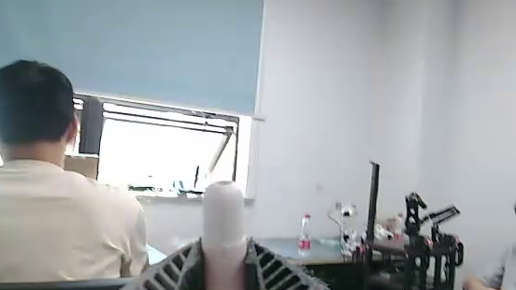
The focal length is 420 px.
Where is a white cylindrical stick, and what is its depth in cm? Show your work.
Position in the image: (222, 222)
Edge pixels: (206, 285), (243, 285)
Apparent size = 243 − 206 = 37 px
Physical size ≈ 1.1 cm
Depth = focal length × physical size ÷ apparent size = 420 × 1.1 ÷ 37 = 12.5 cm
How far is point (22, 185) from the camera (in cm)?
78.0
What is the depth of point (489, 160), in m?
2.563
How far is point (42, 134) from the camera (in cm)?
81.8
